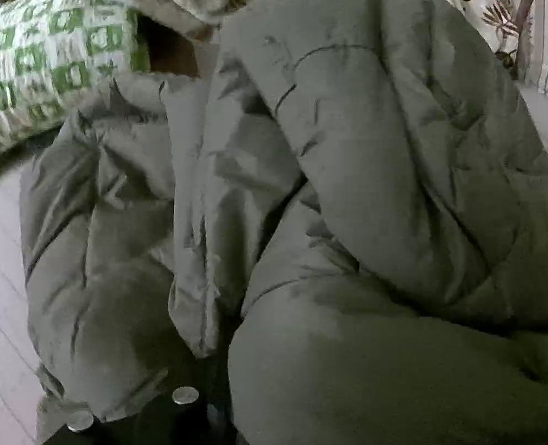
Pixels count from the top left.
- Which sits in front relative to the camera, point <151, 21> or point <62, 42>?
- point <62, 42>
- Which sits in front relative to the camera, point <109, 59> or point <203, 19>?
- point <109, 59>
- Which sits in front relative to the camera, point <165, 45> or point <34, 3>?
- point <34, 3>
